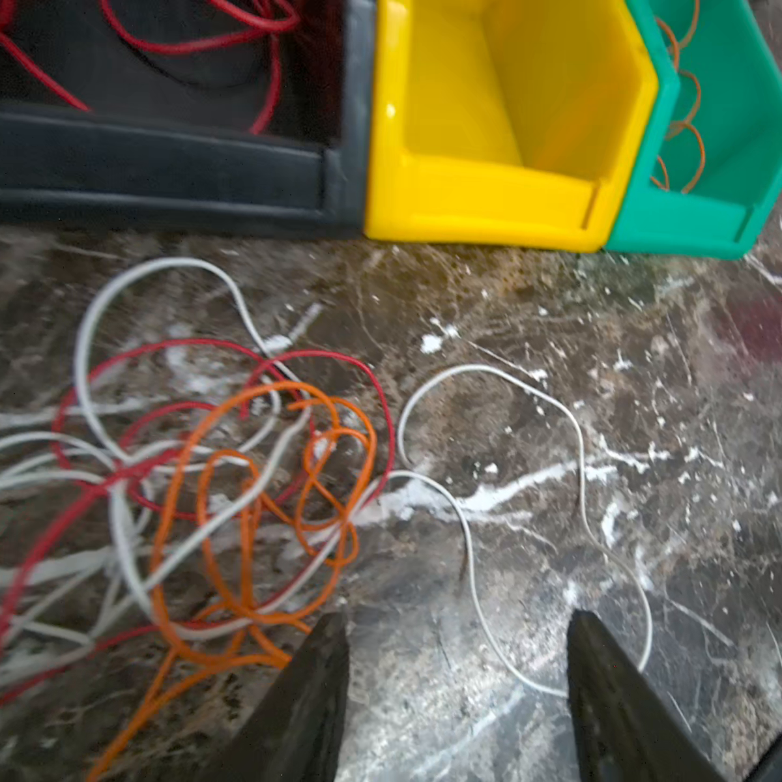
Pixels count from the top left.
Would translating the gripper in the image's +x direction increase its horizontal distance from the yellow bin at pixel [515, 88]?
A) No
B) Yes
A
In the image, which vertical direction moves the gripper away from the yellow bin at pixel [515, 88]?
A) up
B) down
B
